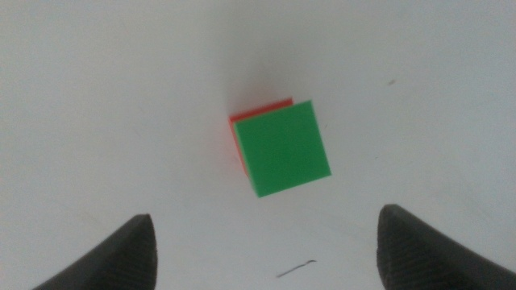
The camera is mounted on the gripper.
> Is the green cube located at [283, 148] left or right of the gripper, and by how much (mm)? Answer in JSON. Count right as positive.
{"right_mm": 11}
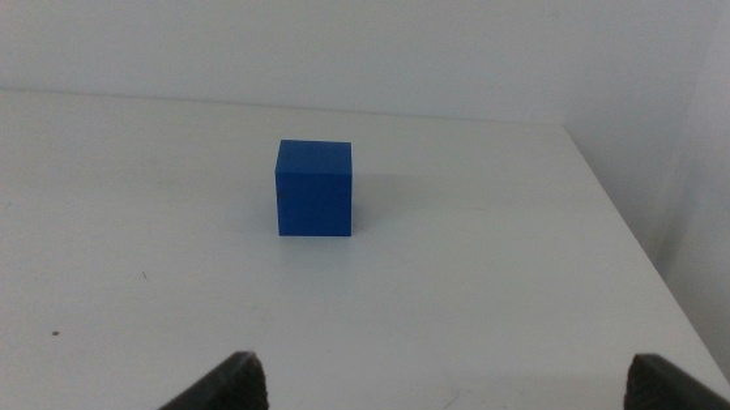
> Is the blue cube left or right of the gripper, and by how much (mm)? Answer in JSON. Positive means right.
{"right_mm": -76}
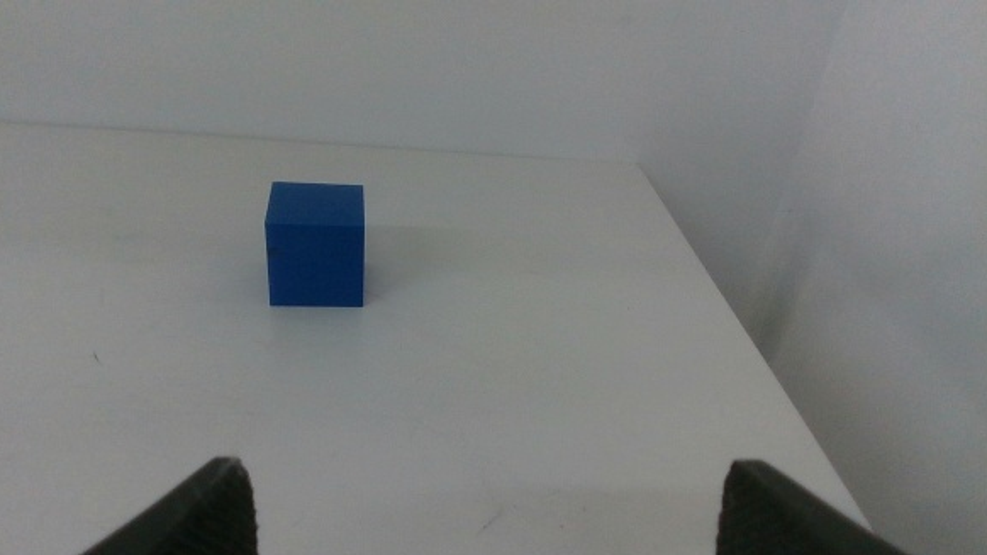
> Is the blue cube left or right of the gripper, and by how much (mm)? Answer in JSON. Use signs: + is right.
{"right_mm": -76}
